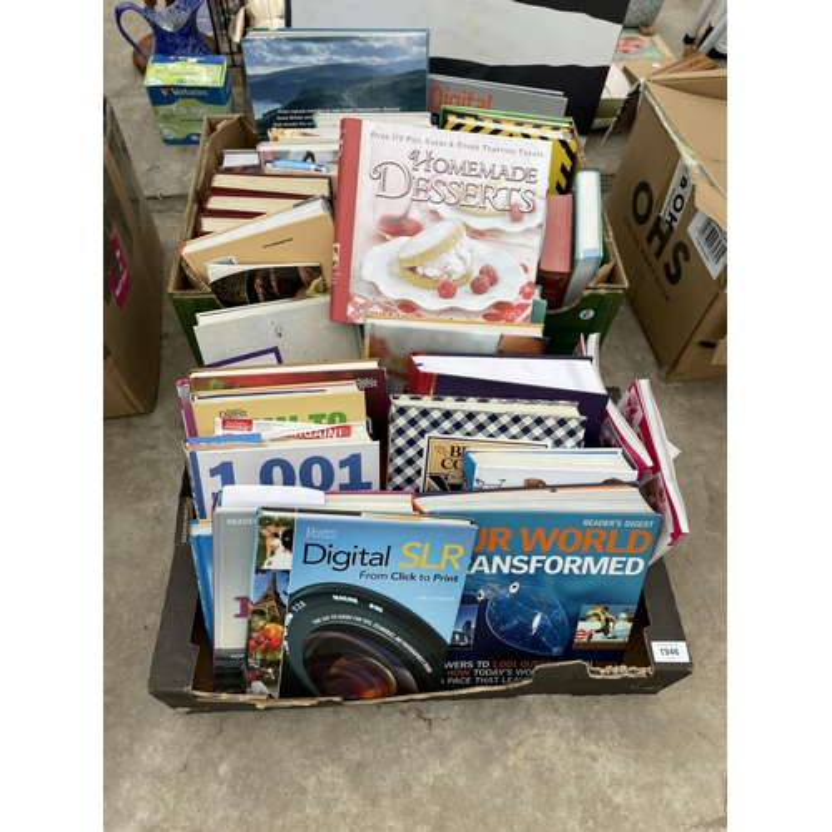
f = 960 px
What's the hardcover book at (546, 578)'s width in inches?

9.3 inches

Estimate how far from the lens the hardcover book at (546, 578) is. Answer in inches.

39.7 inches

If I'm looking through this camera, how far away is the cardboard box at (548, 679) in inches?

40.4 inches

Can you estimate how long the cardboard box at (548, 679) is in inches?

22.2 inches

